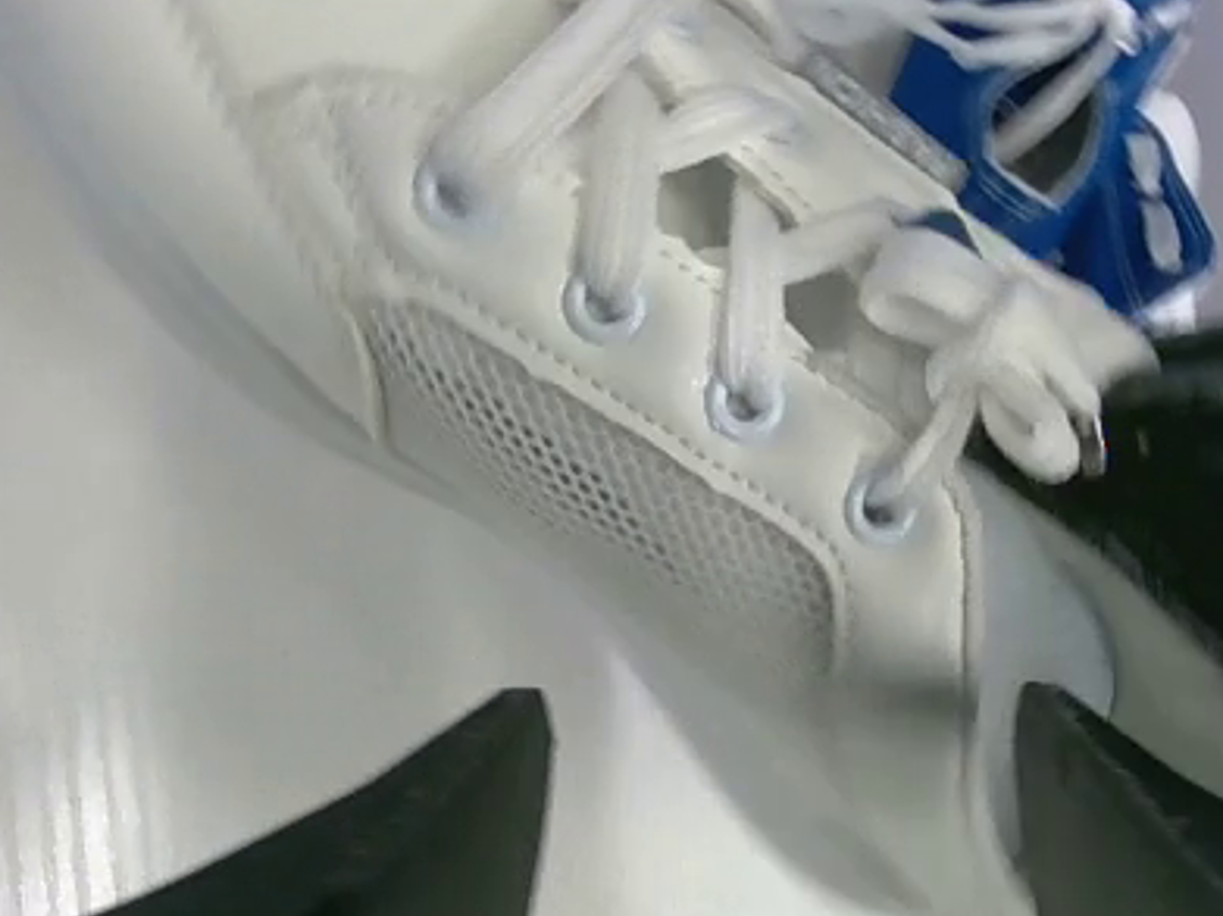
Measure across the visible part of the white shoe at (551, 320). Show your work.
True size: about 7.0 cm
Opposite edges: (406, 484), (774, 70)
Size in the image = sqrt((774 - 406)^2 + (484 - 70)^2) = 554 px
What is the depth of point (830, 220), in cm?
14.8
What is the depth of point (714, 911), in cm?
32.9
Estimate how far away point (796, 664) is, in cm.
15.5
